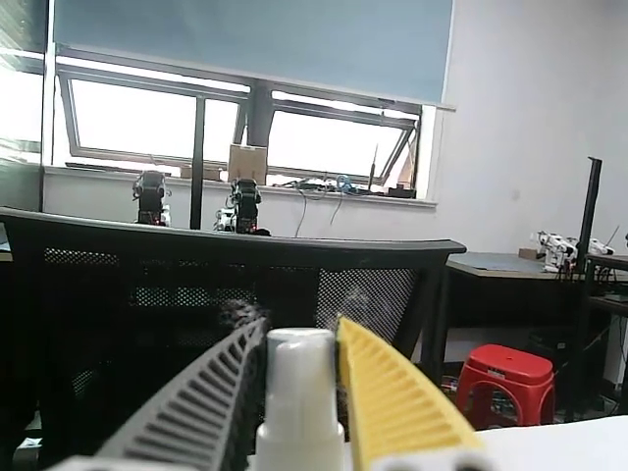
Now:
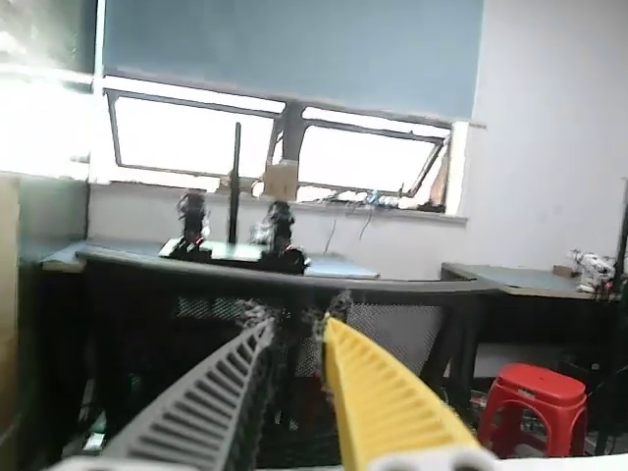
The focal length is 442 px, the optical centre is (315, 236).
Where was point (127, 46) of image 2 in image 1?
[81, 23]
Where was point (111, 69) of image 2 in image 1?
[64, 47]
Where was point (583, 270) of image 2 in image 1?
[547, 251]
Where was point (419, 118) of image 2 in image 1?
[389, 102]
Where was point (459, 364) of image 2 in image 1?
[430, 346]
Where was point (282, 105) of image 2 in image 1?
[247, 89]
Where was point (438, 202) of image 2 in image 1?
[407, 187]
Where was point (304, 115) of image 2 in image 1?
[273, 96]
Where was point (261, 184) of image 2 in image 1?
[227, 172]
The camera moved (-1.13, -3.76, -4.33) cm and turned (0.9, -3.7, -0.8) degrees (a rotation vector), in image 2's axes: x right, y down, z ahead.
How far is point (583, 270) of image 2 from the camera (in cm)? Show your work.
Match in image 1: (547, 251)
Lens distortion: small
Without the rotation = (547, 251) rotated by (-0.9, 3.7, 0.8) degrees = (585, 262)
Parallax in y = 262 - 270 = -8 px, too small to triangulate
Estimated depth ≈ 220.1 cm
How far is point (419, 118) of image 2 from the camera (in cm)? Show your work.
Match in image 1: (389, 102)
Lens distortion: small
Without the rotation = (389, 102) rotated by (-0.9, 3.7, 0.8) degrees = (420, 109)
Parallax in y = 109 - 118 = -9 px, too small to triangulate
Estimated depth ≈ 242.4 cm
